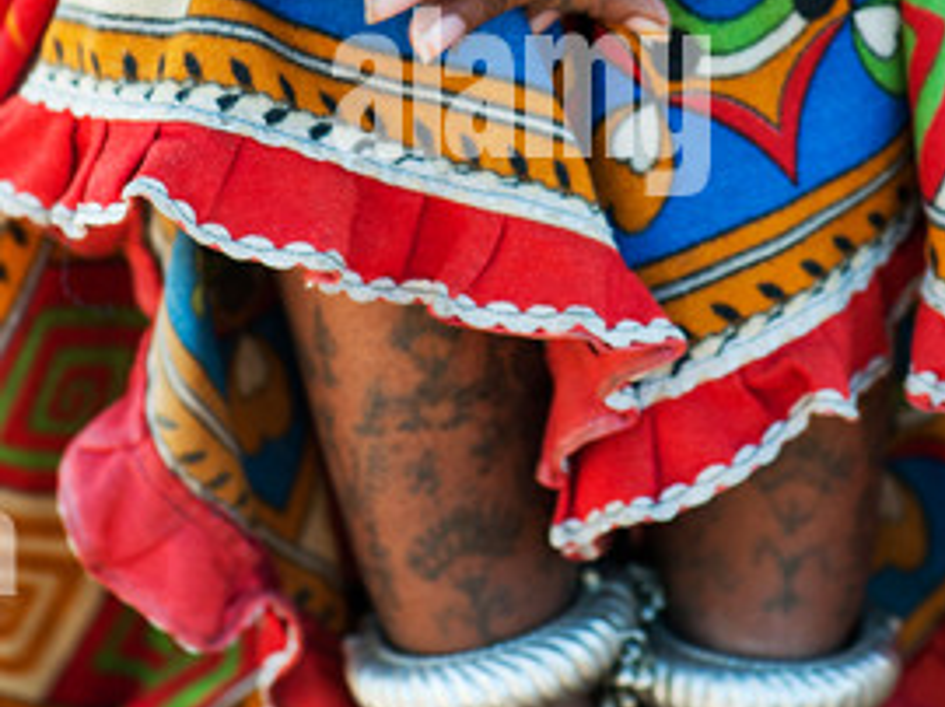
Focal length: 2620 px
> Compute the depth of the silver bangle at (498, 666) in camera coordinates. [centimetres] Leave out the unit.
89.5
